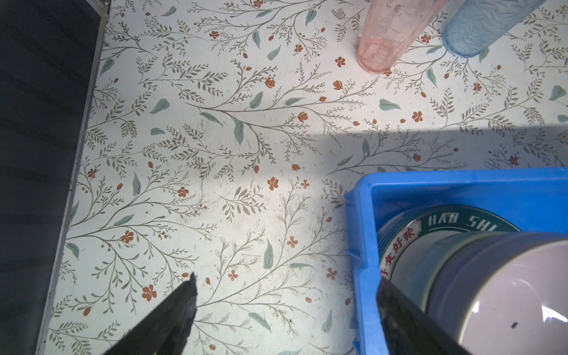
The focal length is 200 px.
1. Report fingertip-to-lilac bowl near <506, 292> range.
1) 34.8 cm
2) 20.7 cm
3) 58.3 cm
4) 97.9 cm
2) 20.7 cm
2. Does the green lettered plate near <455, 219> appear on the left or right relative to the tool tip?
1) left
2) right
2) right
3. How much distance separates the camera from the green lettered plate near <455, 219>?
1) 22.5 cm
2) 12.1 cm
1) 22.5 cm
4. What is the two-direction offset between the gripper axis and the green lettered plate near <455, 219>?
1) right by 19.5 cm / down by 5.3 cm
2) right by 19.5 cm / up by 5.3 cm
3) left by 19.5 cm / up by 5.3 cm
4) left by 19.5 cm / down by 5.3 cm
1) right by 19.5 cm / down by 5.3 cm
